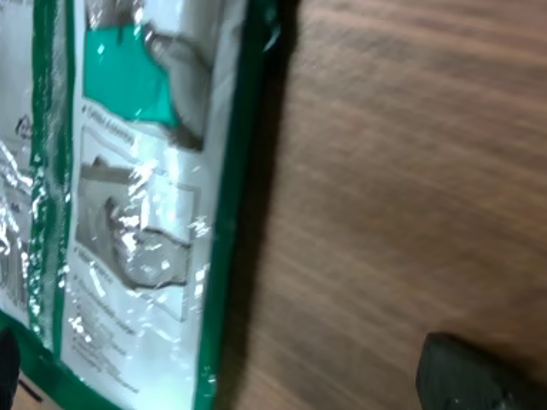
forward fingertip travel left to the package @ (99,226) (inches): 1.7
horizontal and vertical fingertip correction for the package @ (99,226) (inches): left 1.4 / up 0.2
